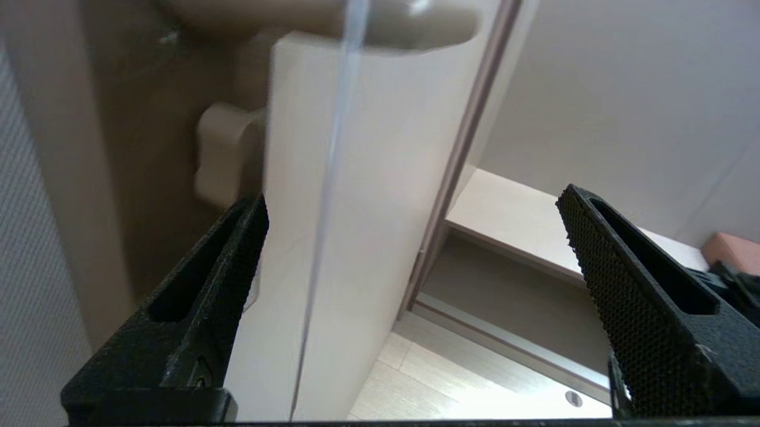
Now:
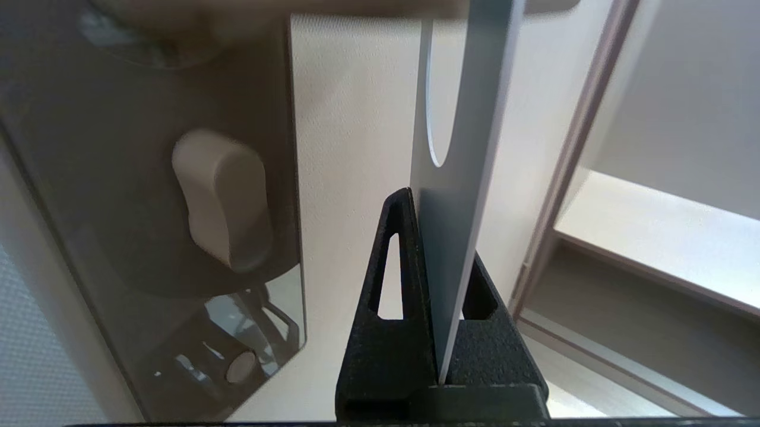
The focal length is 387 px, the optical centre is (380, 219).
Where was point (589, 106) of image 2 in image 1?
[474, 111]
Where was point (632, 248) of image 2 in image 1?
[507, 235]
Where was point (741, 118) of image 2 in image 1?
[584, 129]
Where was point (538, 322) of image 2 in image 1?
[433, 304]
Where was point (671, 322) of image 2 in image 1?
[536, 297]
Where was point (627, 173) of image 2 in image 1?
[503, 171]
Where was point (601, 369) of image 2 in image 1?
[483, 341]
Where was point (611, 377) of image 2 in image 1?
[491, 347]
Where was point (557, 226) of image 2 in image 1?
[447, 216]
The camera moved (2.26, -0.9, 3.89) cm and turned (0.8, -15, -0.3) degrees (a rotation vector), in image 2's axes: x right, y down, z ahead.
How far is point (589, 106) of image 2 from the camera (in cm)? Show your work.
Same point in image 1: (474, 111)
Lens distortion: small
With the camera's turn undone = (474, 111) rotated by (-0.8, 15, 0.3) degrees = (591, 106)
Parallax in x = 591 - 589 = 2 px, too small to triangulate
Depth ~ 76.8 cm
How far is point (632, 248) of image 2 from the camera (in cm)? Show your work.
Same point in image 1: (507, 235)
Lens distortion: small
With the camera's turn undone = (507, 235) rotated by (-0.8, 15, 0.3) degrees = (633, 244)
Parallax in y = 244 - 248 = -4 px, too small to triangulate
Depth ~ 101.6 cm
